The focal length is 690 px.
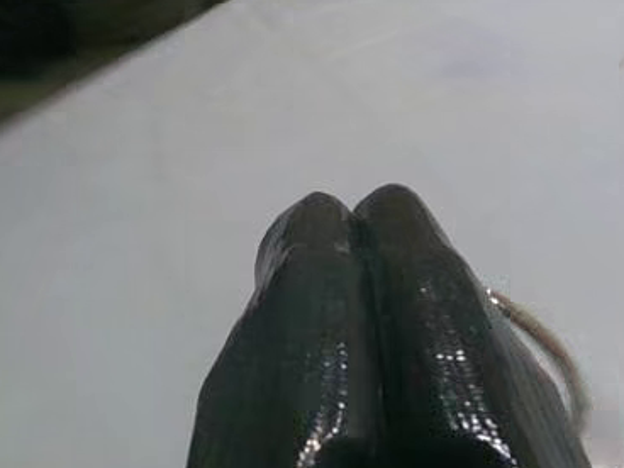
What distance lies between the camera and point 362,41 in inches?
18.49

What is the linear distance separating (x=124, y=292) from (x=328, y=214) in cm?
18.8

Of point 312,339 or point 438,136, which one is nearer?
point 312,339

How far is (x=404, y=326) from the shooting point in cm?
6.6

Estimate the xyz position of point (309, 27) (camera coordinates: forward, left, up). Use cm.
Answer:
(51.8, 0.2, 15.7)

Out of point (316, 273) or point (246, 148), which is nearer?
point (316, 273)

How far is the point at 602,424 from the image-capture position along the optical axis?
0.593 feet

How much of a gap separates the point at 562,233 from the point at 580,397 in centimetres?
8.1

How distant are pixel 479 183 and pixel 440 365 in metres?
0.239

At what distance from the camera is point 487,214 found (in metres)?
0.272

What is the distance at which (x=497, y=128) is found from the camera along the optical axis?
13.05 inches

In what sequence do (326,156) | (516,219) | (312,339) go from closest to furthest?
(312,339), (516,219), (326,156)

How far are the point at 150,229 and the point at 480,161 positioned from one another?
5.84 inches

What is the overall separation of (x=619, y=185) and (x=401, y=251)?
0.231 meters

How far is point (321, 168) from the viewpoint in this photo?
32.1 cm

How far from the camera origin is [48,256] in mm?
289

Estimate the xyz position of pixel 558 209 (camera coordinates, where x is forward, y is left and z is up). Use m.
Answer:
(0.268, -0.095, 0.010)

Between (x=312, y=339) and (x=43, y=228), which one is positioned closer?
(x=312, y=339)

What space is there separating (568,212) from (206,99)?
0.780ft

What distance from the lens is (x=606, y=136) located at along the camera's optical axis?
1.018 feet

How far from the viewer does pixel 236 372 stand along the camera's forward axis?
64 millimetres

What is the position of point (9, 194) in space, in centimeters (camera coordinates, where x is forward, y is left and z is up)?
(34.5, 15.4, 2.0)

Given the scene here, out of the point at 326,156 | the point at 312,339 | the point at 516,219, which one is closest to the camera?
the point at 312,339
